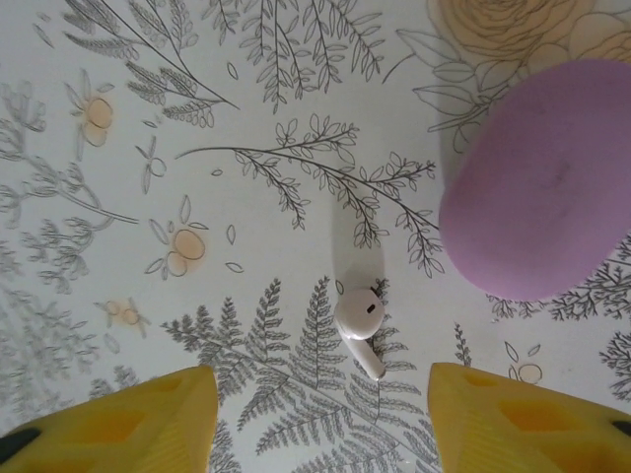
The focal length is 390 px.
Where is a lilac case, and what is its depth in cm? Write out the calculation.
Position in the image: (535, 209)
Opposite edges: (535, 76), (535, 299)
Apparent size = 299 − 76 = 223 px
True size ≈ 5.3 cm
Depth = focal length × true size ÷ apparent size = 390 × 5.3 ÷ 223 = 9.3 cm
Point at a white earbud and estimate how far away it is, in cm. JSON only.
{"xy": [360, 310], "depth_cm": 12.4}
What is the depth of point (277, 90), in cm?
12.3
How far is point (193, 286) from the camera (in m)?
0.15
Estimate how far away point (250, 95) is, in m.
0.12
